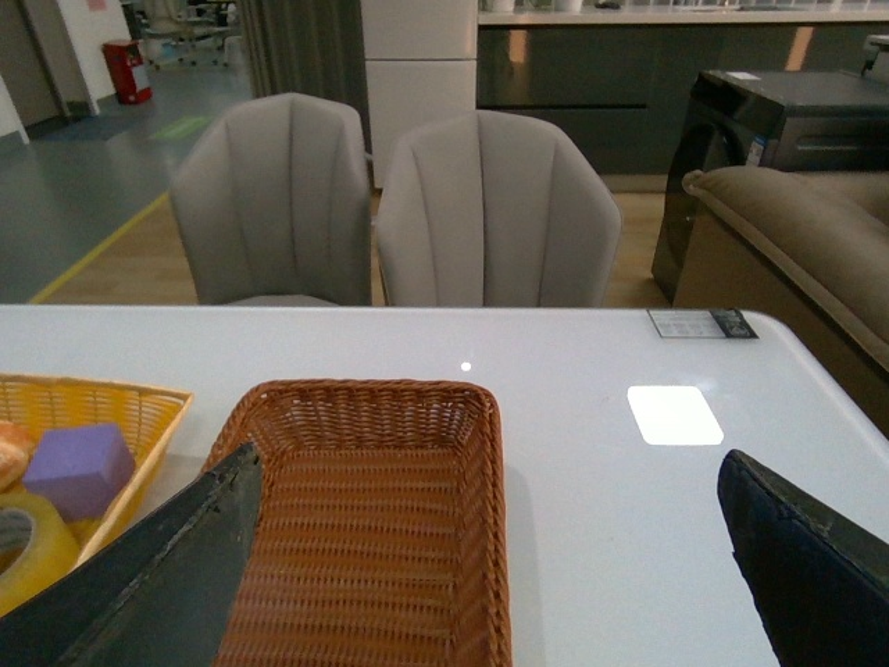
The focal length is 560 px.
Q: in the gripper's frame, how should the end effector translate to align with the basket at (x=378, y=563)?
A. 6.3 centimetres right / 31.4 centimetres down
B. 6.3 centimetres left / 31.4 centimetres down
C. 6.3 centimetres right / 31.4 centimetres up
D. 6.3 centimetres left / 31.4 centimetres up
Answer: B.
how far till the fingertips are even with the basket at (x=378, y=563)
A. 15.2 centimetres
B. 22.3 centimetres
Answer: B.
